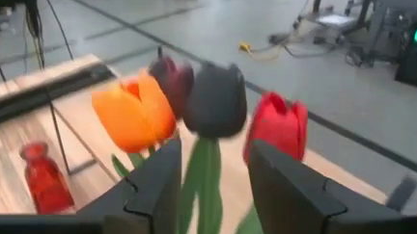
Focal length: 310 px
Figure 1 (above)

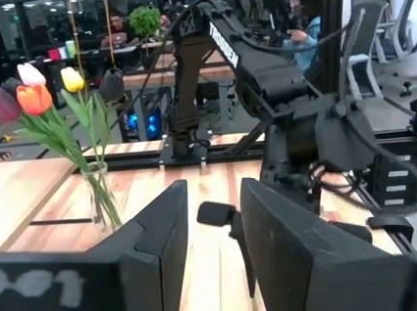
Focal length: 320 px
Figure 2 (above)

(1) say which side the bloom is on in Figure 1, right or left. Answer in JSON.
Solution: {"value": "right"}
